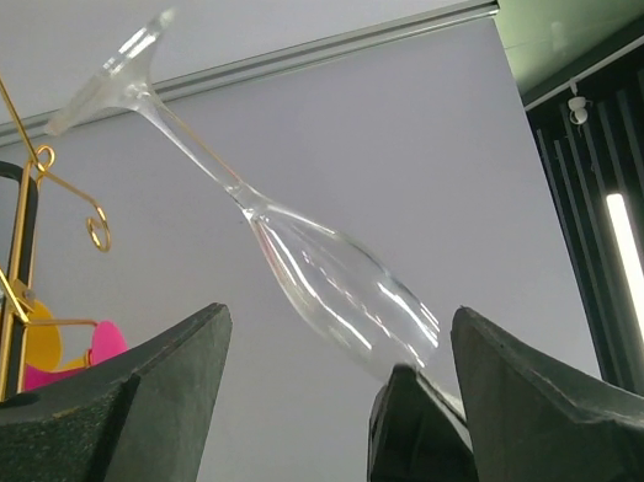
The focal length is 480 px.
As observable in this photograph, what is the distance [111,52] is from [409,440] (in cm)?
66.0

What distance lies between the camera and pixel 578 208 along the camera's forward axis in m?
2.682

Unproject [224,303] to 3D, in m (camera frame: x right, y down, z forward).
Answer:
(-0.170, 0.110, 0.847)

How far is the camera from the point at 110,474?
2.99 inches

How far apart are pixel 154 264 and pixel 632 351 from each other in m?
2.765

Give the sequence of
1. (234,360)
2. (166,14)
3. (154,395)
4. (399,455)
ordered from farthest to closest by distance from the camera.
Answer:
1. (234,360)
2. (166,14)
3. (399,455)
4. (154,395)

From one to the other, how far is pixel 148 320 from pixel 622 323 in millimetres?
2703

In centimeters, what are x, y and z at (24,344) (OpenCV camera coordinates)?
(-18.4, 6.4, 30.0)

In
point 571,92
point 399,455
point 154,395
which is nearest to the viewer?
point 154,395

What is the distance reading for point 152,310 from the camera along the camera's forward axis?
0.842 m

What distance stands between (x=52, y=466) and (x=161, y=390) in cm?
3.5

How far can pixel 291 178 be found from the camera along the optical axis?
85.7cm

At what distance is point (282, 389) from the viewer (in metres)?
0.845

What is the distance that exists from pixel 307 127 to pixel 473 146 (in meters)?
0.304

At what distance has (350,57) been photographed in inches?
34.15

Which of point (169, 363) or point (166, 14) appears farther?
point (166, 14)

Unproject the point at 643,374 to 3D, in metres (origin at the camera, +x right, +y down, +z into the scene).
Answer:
(1.812, 0.753, 2.563)

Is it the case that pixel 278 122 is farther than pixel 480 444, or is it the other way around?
pixel 278 122

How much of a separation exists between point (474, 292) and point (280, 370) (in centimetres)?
37.8

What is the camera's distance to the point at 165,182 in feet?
2.791

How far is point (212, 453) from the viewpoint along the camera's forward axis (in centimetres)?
83.8

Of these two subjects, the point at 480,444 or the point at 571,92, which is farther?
the point at 571,92

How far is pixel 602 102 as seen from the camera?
2.271 m
